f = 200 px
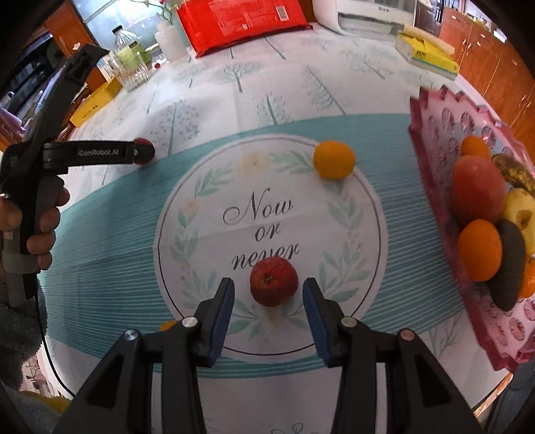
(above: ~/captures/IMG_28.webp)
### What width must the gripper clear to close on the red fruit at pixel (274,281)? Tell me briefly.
I'd say 3.1 cm.

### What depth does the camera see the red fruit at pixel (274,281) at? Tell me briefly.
Approximately 12.1 cm.

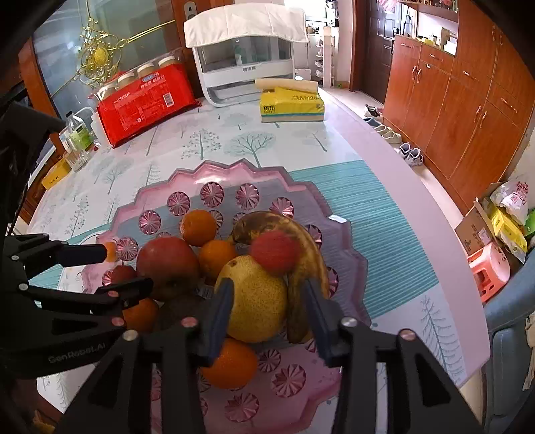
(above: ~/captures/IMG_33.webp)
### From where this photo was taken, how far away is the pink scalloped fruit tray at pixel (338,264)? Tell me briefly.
It's 15.2 cm away.

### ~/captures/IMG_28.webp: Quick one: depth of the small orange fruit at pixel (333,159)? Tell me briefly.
14.4 cm.

